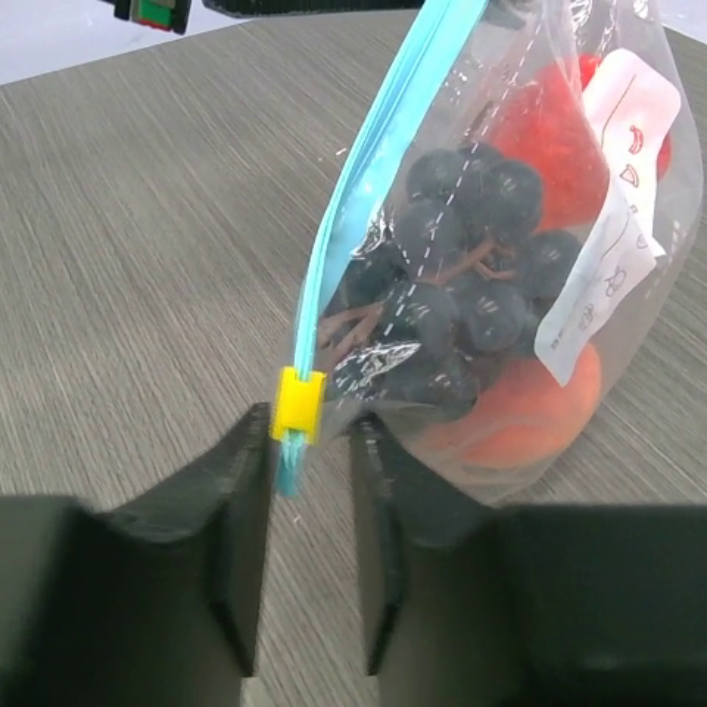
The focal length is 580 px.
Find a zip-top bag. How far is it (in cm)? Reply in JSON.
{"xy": [505, 231], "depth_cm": 14.9}
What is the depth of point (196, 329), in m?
0.31
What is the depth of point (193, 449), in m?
0.27
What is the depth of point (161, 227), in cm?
36.5
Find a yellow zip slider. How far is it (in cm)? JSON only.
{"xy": [296, 413], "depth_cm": 12.5}
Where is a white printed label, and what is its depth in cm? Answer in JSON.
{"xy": [631, 102], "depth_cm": 17.9}
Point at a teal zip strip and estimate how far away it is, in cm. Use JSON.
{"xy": [438, 37], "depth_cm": 12.9}
